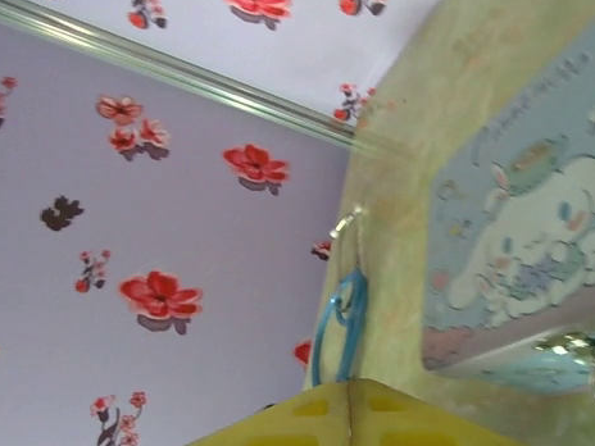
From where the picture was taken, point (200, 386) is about 73.0 centimetres away.
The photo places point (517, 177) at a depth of 22.3 centimetres.
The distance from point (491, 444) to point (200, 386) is 71.4 centimetres.
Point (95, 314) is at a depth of 72.7 centimetres.
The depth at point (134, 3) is 78.6 centimetres.
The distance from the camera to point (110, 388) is 69.8 centimetres.
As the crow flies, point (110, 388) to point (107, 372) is 2.3 centimetres.
